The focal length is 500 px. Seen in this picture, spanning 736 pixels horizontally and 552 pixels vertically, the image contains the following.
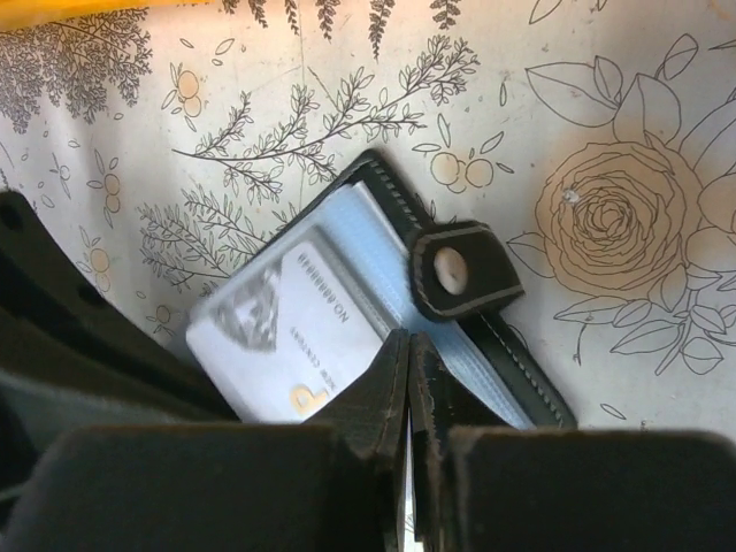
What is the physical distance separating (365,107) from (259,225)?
0.193 ft

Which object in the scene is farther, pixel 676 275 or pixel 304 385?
pixel 304 385

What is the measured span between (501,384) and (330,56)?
11.3 centimetres

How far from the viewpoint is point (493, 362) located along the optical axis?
141 millimetres

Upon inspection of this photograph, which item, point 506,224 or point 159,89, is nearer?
point 506,224

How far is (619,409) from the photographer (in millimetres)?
132

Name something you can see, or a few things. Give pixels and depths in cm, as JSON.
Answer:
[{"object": "pale grey credit card", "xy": [283, 328], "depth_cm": 16.3}, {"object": "snap strap", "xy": [461, 274], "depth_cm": 13.5}]

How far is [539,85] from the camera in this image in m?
0.127

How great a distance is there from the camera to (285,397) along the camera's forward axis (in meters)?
0.166

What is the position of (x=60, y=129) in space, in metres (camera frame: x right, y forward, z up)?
(-0.134, 0.229, 0.064)

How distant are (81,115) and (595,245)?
21.3 centimetres

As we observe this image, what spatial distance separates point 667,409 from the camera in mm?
125

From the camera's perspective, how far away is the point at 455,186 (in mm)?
144

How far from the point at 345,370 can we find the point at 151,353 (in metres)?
0.064

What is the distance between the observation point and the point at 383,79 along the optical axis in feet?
0.489

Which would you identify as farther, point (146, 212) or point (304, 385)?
point (146, 212)

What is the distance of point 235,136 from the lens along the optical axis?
0.181m

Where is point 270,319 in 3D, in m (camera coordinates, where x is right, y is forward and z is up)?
(-0.031, 0.164, -0.014)
